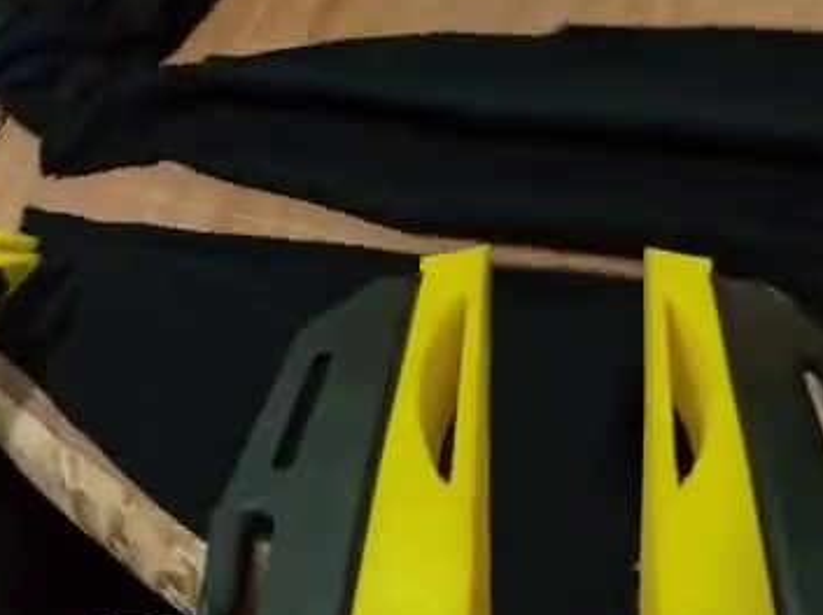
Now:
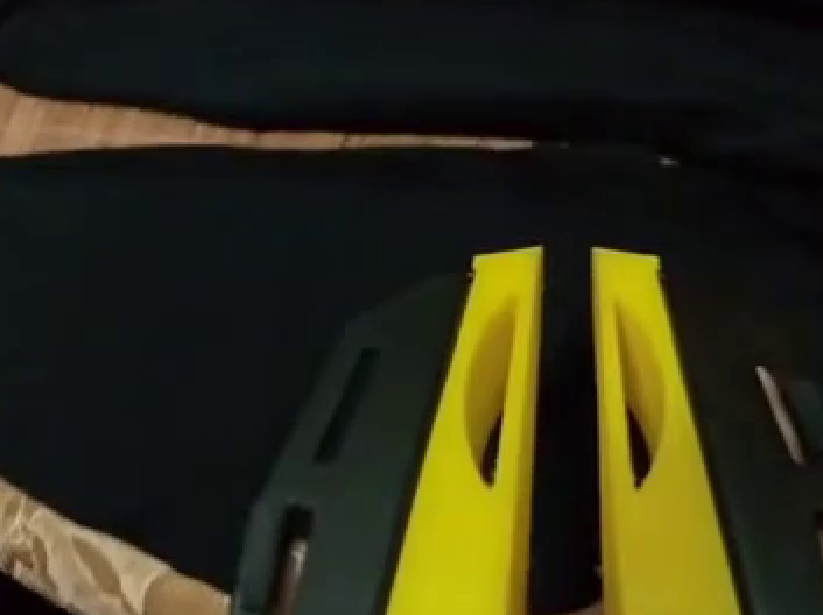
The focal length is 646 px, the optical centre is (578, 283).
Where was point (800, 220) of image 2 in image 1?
out of view
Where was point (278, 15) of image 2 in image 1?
[437, 130]
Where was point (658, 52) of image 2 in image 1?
[776, 188]
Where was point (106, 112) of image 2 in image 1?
[280, 202]
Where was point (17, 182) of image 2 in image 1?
[196, 256]
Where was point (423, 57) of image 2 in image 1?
[565, 182]
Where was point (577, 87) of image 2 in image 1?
[700, 221]
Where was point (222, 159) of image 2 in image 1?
[385, 260]
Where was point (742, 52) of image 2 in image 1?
out of view
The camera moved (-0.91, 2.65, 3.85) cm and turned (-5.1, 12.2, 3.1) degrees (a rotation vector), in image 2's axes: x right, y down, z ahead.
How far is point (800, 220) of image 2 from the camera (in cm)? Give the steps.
Same point in image 1: out of view, so can't triangulate
Depth by eye ≈ 26.7 cm
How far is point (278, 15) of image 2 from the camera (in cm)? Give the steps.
Same point in image 1: (437, 130)
Lens distortion: too large to triangulate
Depth by eye ≈ 32.7 cm
